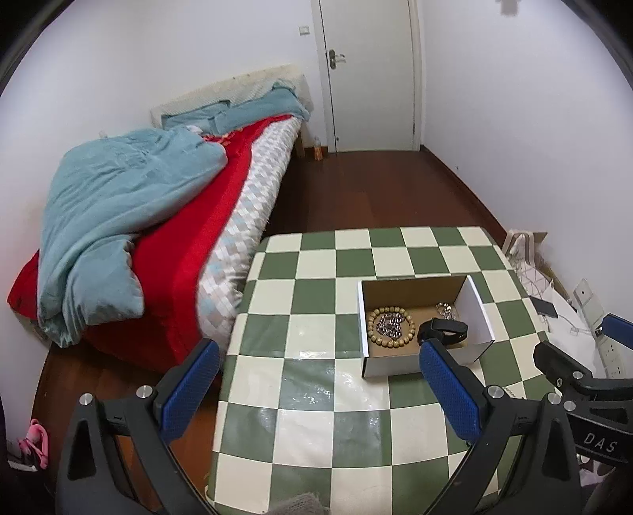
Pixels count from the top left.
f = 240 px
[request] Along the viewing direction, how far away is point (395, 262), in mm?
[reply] 463 mm
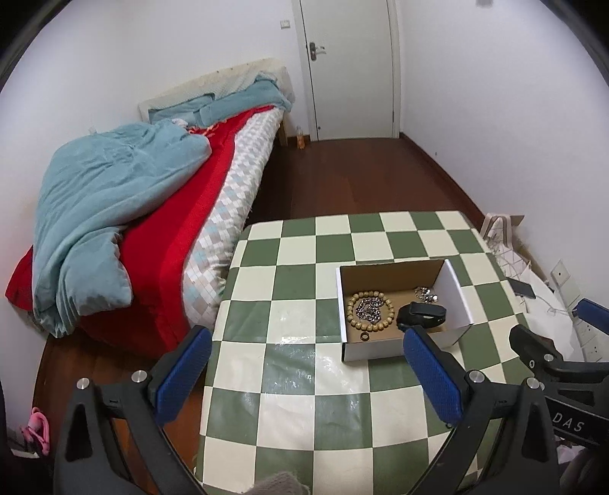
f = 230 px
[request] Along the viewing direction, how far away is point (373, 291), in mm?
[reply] 377 mm
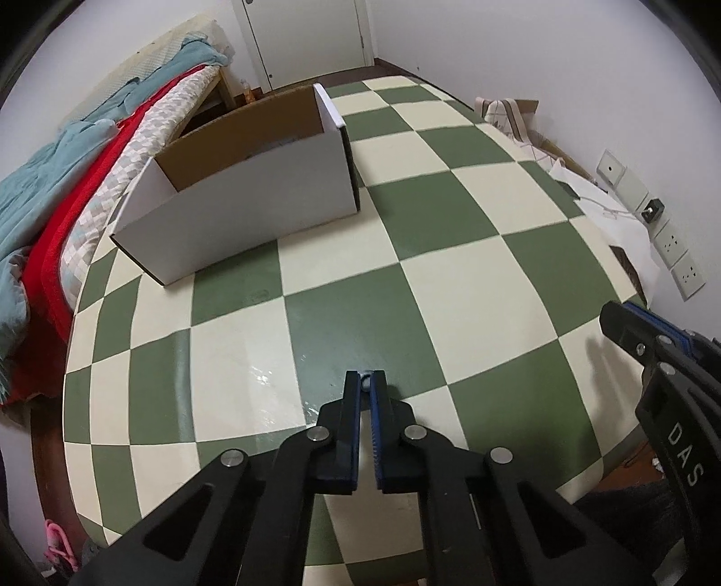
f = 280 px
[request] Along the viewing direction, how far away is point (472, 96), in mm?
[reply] 905 mm
